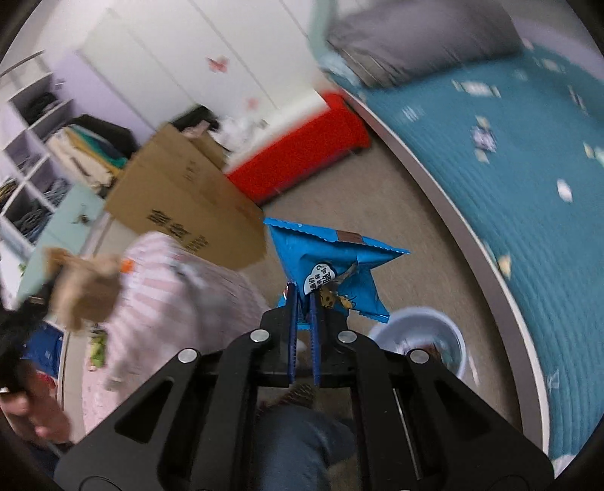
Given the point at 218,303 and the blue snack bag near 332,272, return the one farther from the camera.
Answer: point at 218,303
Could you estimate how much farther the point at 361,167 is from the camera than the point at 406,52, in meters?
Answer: 0.649
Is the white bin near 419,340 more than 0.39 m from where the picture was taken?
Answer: Yes
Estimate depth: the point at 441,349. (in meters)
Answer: 0.533
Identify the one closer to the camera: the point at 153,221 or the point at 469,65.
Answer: point at 469,65
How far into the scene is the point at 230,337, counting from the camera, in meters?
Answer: 0.238
